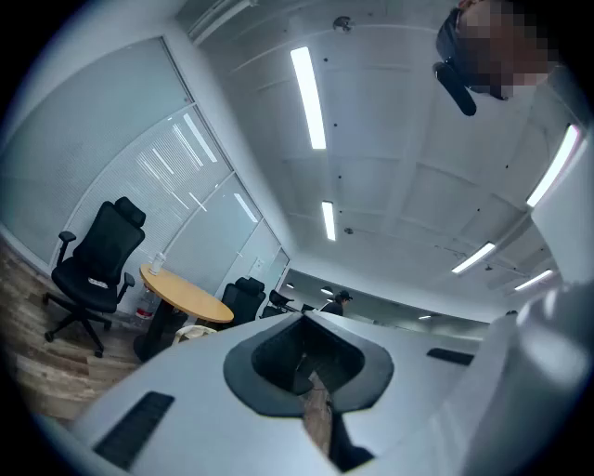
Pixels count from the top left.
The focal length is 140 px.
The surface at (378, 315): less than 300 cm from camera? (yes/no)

No.

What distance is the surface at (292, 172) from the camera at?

Around 299.1 cm.

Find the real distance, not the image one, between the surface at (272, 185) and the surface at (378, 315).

Around 638.3 cm.

